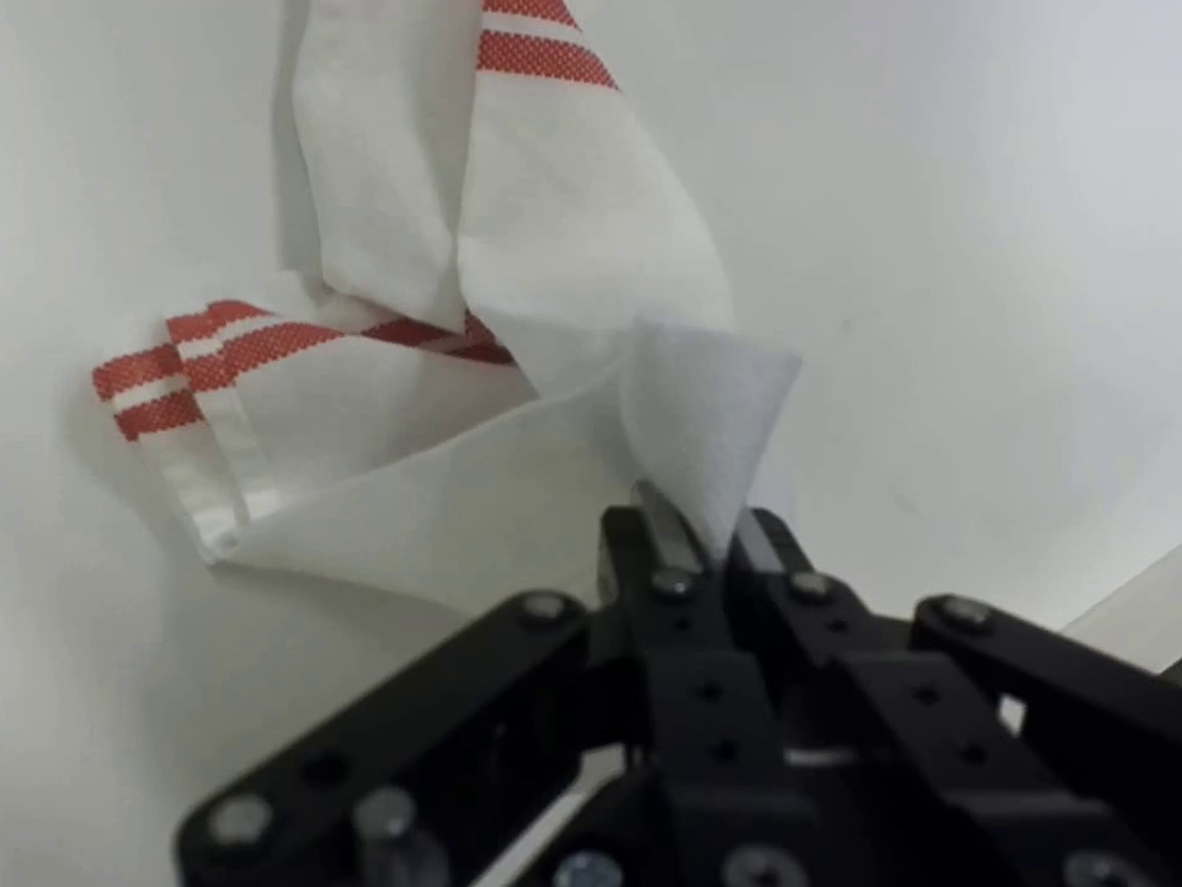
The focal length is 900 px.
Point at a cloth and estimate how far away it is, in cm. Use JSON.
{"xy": [394, 417], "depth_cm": 28.0}
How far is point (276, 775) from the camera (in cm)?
9.1
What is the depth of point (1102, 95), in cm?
36.7
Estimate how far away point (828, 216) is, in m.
0.343
